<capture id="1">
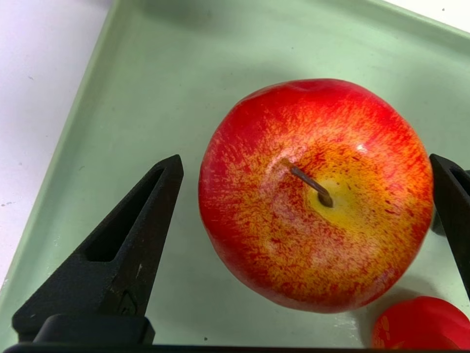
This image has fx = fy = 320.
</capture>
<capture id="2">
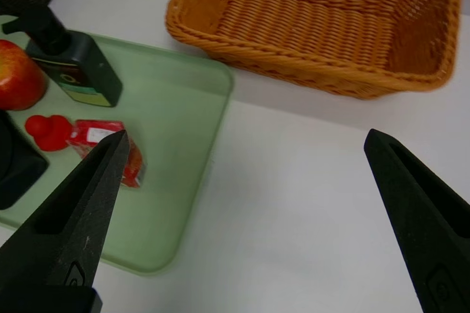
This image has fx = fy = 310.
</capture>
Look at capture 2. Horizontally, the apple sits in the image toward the left.
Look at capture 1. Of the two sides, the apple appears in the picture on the right.
